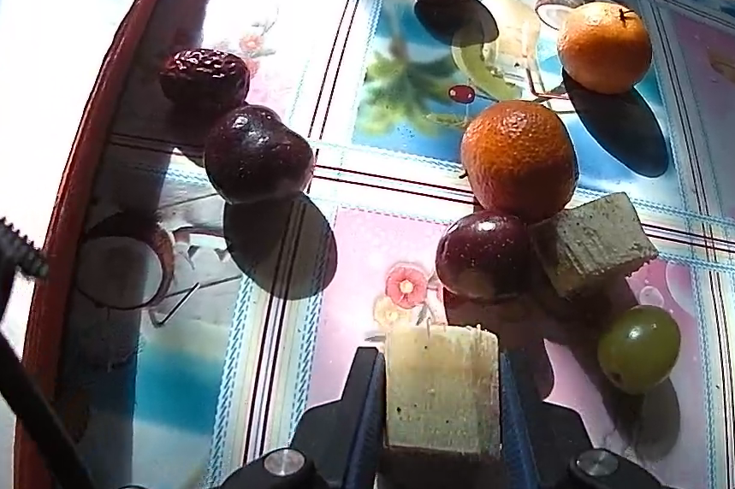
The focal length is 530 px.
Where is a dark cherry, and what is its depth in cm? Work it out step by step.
Position in the image: (482, 252)
Opposite edges: (435, 256), (530, 256)
Span in the image = 530 − 435 = 95 px
Physical span ≈ 2.4 cm
Distance = focal length × physical span / span in the image = 530 × 2.4 / 95 = 13.4 cm
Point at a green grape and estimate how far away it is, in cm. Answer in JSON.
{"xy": [639, 349], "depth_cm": 13.2}
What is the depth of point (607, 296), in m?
0.159
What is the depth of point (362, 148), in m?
0.163
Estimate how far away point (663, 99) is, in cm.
20.9
